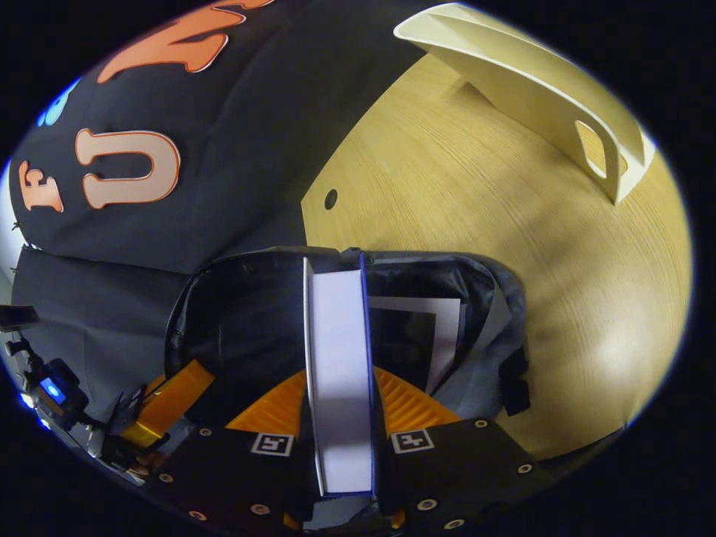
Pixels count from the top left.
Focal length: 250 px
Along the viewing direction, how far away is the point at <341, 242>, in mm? 517 millimetres
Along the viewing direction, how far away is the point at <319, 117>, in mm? 461 millimetres
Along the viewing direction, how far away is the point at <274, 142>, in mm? 485 millimetres
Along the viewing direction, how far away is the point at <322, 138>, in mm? 524 millimetres
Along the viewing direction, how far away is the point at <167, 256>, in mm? 679 millimetres
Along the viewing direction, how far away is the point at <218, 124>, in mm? 372 millimetres
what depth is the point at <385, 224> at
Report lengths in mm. 407 millimetres
